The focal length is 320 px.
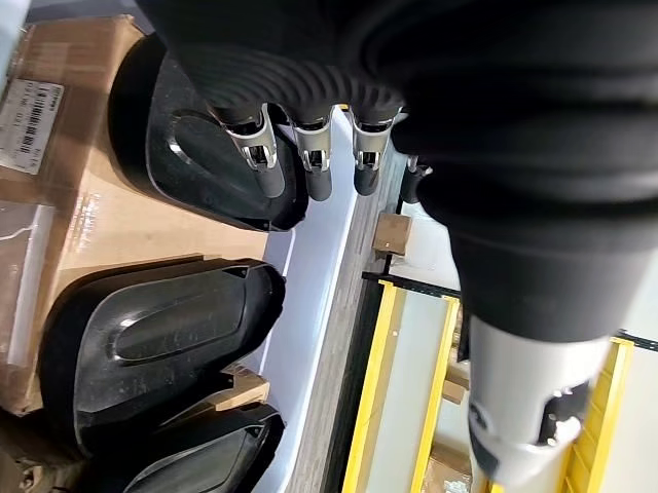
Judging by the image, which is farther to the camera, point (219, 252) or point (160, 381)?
point (219, 252)

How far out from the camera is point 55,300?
0.215 metres

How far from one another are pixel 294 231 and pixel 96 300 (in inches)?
11.40

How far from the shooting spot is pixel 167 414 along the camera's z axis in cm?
28.3

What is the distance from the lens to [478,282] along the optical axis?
0.062 metres

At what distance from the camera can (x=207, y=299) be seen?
33.1cm

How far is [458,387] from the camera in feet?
4.771

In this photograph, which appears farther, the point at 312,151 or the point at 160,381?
the point at 160,381

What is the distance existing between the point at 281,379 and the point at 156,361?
0.658ft

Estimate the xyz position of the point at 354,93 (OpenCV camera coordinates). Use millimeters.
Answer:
(5, -44, 82)

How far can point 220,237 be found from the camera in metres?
0.341

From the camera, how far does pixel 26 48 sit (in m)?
0.220

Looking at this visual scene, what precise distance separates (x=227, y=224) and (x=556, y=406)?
302 millimetres

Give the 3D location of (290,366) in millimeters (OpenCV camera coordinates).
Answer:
(-65, 144, 457)

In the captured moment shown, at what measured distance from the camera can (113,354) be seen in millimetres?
253

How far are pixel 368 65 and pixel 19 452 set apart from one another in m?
0.291

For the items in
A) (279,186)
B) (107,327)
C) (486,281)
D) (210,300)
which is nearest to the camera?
(486,281)

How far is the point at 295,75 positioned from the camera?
76 millimetres

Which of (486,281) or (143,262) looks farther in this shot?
(143,262)

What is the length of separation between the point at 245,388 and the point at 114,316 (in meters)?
0.180

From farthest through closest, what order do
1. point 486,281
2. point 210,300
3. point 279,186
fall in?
1. point 210,300
2. point 279,186
3. point 486,281

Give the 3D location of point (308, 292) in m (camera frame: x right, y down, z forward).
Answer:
(-0.040, 0.040, 0.465)

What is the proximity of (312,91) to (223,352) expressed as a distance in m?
0.344
